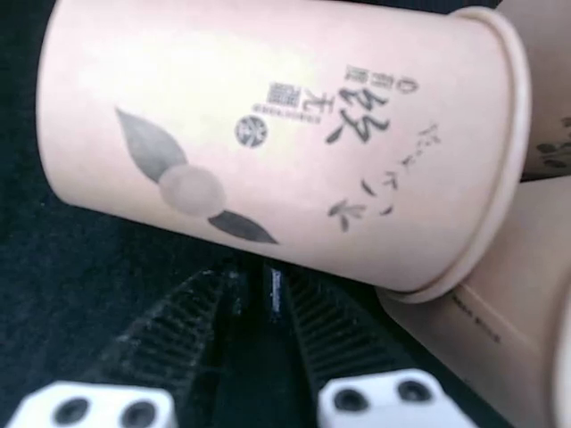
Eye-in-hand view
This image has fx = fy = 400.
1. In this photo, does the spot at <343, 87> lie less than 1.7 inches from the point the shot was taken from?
No
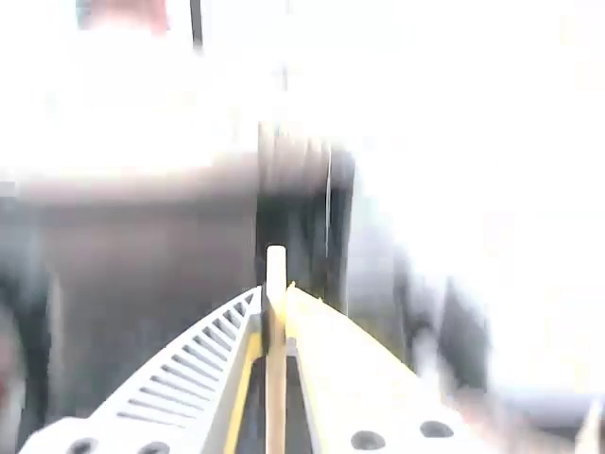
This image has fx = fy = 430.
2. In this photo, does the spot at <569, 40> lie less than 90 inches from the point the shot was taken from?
Yes
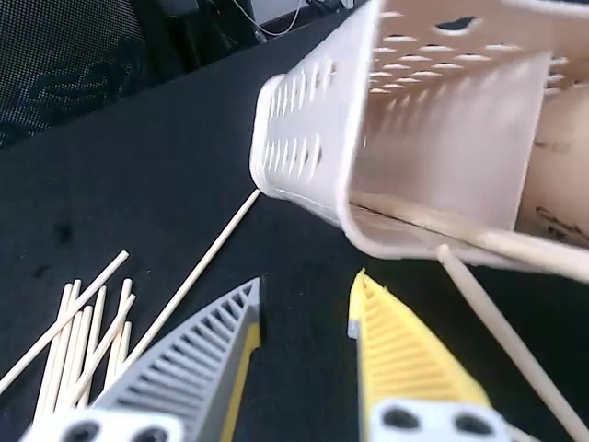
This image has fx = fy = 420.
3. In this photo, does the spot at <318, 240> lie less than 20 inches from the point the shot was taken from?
Yes
